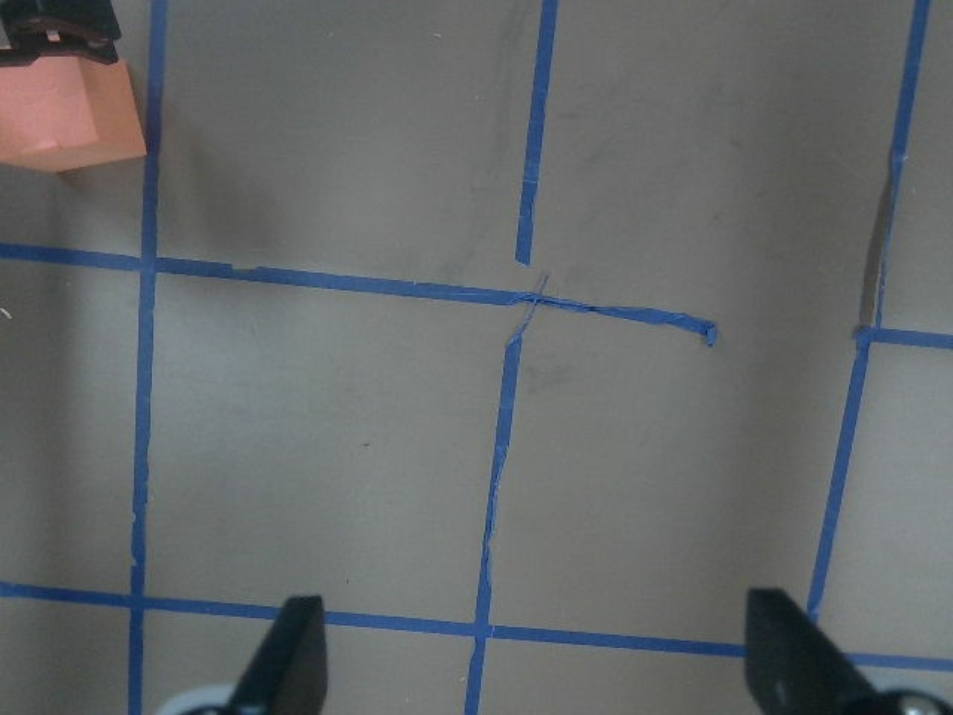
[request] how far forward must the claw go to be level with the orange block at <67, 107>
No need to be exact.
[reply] About 24 cm, forward only.
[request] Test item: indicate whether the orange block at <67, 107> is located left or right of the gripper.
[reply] From what I can see, left.
